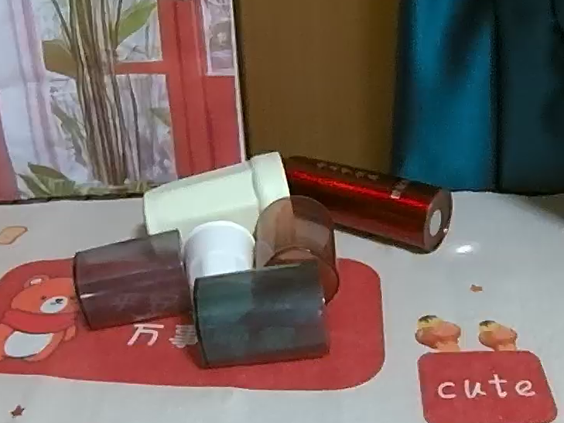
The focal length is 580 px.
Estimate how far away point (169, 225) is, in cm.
50.5
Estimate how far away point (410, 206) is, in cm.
51.0
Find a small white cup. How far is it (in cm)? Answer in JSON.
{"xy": [216, 247], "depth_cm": 45.1}
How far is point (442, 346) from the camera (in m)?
0.42
